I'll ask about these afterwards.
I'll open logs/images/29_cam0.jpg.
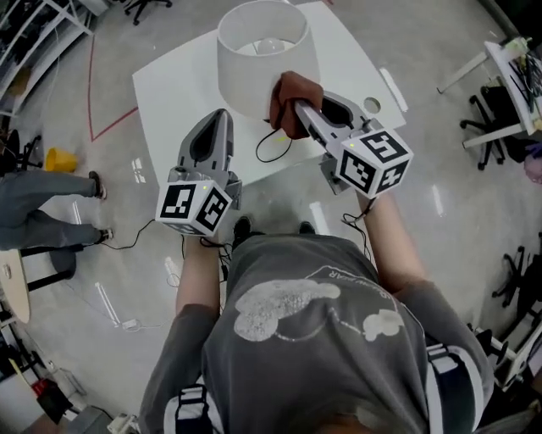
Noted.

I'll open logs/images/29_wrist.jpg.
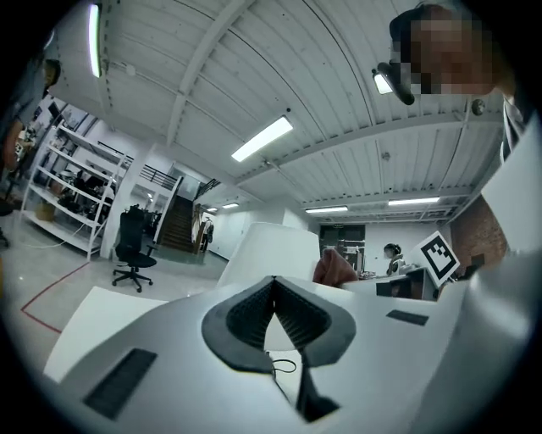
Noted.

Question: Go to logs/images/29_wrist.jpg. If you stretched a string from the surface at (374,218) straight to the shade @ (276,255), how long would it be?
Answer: Roughly 4.71 meters.

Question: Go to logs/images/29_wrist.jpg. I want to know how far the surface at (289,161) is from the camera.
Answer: Roughly 2.24 meters.

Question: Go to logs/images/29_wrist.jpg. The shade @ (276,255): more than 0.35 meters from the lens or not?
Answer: No.

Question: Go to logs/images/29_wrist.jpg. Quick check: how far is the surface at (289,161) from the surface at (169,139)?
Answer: Roughly 2.57 meters.

